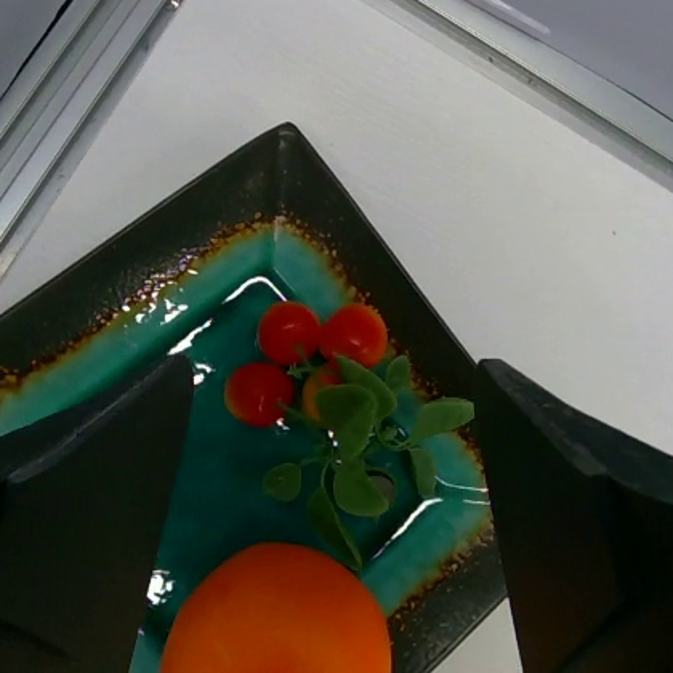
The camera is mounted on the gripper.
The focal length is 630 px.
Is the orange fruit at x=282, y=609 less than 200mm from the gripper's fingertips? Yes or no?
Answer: Yes.
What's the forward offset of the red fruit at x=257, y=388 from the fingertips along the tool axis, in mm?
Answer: 47
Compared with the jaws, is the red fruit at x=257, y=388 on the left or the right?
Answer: left
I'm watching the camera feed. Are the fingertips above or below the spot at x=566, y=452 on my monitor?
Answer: Above.
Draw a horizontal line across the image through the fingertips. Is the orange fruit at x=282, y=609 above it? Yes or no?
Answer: No.
